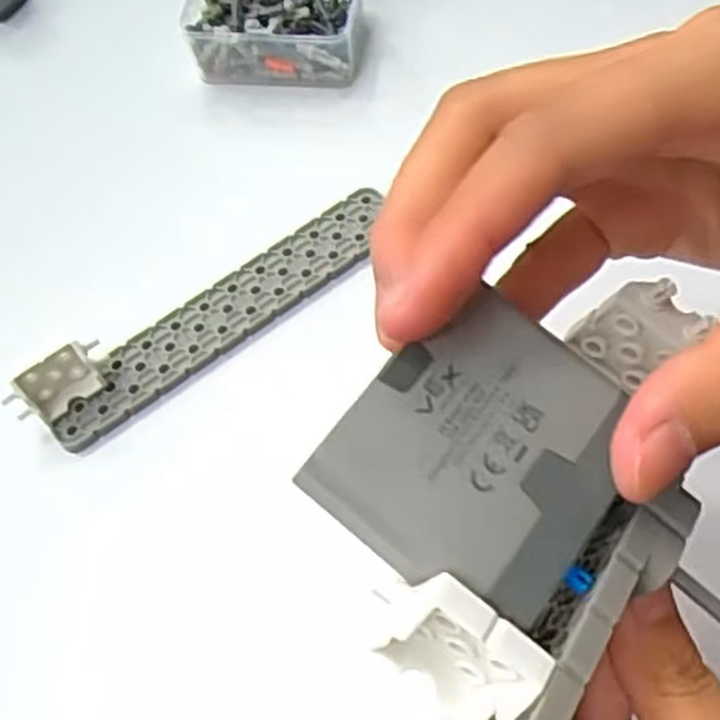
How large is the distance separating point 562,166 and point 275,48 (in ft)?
0.778

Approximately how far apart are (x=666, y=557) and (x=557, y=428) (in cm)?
3.3

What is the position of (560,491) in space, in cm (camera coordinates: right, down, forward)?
(3.8, 2.5, 16.5)

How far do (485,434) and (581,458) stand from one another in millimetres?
19

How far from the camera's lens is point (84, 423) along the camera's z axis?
30.3 centimetres

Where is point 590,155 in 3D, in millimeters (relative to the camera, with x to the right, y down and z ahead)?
(42, -37, 156)

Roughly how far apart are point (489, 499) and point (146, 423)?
0.574ft

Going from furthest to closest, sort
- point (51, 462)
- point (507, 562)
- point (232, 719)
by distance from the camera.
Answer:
1. point (51, 462)
2. point (232, 719)
3. point (507, 562)

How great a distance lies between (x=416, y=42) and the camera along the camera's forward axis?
14.96 inches

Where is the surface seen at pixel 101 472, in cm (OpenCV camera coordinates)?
(-9.0, 3.9, 30.1)

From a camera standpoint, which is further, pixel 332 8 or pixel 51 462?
pixel 332 8

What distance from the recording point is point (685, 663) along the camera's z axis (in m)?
0.183

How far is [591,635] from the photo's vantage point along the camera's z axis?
15.7 centimetres

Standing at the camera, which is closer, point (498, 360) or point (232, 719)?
point (498, 360)

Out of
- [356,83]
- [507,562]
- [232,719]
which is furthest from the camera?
[356,83]

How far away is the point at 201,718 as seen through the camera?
274 mm

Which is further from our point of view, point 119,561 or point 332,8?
point 332,8

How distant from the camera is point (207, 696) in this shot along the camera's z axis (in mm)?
278

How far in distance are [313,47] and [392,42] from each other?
0.135 feet

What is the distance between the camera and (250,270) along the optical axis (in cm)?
32.7

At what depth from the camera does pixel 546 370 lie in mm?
171

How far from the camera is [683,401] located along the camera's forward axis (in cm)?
16.0

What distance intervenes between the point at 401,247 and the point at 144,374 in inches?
6.61
